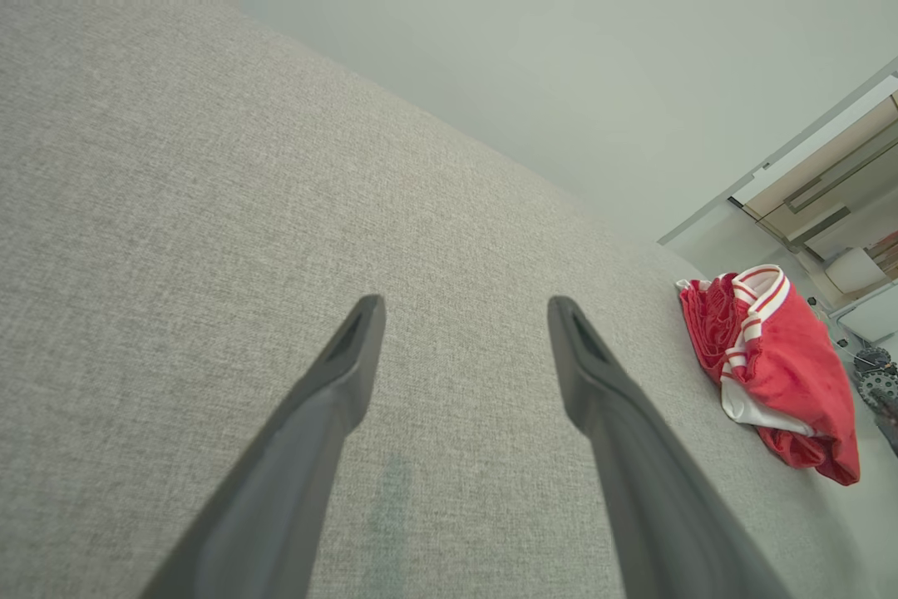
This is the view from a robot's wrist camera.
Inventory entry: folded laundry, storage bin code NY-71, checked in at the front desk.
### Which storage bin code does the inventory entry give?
The storage bin code is NY-71.

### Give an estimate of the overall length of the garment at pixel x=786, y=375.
18.5 cm

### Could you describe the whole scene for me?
Two grey gripper fingers reach in from the bottom over a broad, plain grey fabric surface. A red garment with white, striped trim lies bundled on the right. Behind it are a pale wall and a cluttered background with white and beige surfaces, all seen at a tilt.

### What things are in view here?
Two grey gripper fingers, a grey fabric surface, a red and white garment, a pale wall and some background clutter.

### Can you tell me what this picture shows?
A gripper with two grey fingers is held over a grey fabric surface, with a folded red and white garment off to the right.

